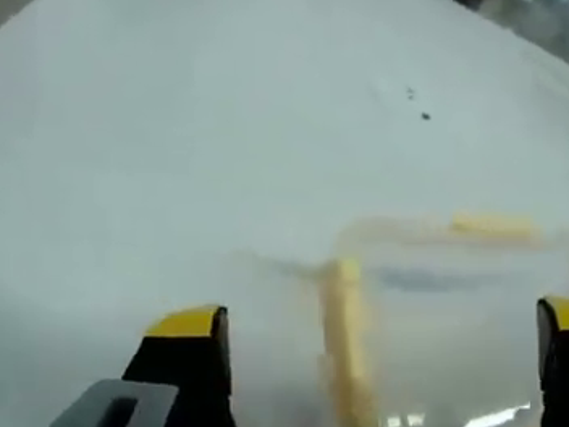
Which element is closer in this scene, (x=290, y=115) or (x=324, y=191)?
(x=324, y=191)

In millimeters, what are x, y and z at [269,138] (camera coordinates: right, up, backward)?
(-12, 55, -255)

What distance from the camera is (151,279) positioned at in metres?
0.18

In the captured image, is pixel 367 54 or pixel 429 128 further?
pixel 367 54

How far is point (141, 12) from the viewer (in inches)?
12.43

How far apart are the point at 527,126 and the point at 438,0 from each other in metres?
0.49

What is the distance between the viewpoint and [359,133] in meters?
0.28

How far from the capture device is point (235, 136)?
0.813 ft

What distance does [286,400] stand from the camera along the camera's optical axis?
0.16m

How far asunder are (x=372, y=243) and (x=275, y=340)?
93mm

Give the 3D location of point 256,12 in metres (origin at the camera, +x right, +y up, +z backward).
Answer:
(-0.048, 0.239, -0.369)

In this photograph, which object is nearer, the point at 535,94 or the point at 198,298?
the point at 198,298

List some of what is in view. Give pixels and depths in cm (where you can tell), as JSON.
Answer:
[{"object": "clear plastic food container", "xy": [432, 342]}, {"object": "white table", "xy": [215, 114], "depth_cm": 25.6}]

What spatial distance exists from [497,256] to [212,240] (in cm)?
20.9

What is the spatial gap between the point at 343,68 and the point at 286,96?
3.61 inches

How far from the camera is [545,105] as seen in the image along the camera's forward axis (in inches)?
17.48

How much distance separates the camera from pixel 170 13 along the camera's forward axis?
32.5cm

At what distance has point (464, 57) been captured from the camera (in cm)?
45.5
